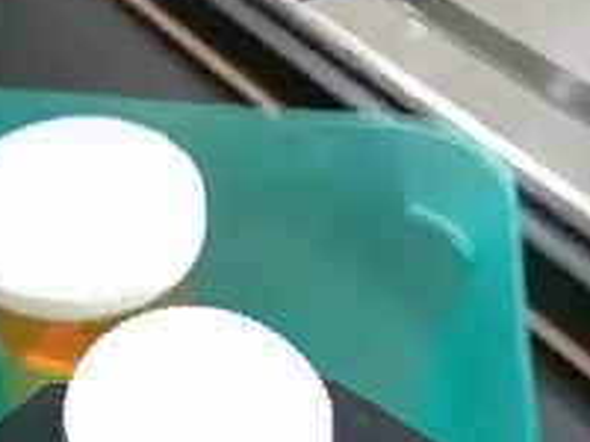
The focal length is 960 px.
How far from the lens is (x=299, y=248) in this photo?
0.196 metres

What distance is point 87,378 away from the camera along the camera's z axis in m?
0.091

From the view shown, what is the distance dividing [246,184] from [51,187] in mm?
39

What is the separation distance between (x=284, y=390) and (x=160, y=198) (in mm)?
83

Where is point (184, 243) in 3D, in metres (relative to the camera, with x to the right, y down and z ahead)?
(-0.019, 0.004, 0.164)

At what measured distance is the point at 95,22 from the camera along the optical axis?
0.331 meters

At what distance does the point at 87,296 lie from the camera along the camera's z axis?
15.6cm

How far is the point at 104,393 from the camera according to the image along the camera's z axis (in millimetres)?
90

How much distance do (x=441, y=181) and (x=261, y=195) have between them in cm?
3.4

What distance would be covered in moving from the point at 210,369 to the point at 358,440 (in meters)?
0.016

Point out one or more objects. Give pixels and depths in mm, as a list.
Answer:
- white cap [75,228]: 166 mm
- teal bin [449,228]: 188 mm
- white-capped medicine bottle [193,437]: 88 mm

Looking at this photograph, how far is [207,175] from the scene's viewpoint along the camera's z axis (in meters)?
0.188

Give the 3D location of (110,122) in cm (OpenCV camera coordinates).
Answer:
(-3.6, -1.9, 18.1)

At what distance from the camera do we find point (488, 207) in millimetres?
186

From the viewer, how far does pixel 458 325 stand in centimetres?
18.8
